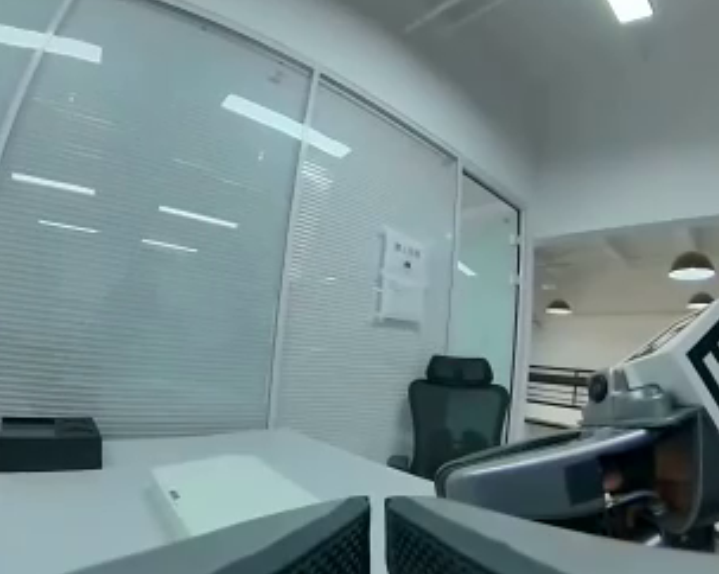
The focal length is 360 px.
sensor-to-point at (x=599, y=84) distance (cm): 241
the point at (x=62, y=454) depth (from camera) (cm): 61
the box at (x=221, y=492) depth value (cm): 55
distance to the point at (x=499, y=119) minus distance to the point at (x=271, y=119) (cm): 113
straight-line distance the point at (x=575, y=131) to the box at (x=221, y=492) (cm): 326
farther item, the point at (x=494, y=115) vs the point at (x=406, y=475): point at (x=494, y=115)
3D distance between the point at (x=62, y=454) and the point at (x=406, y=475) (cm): 84
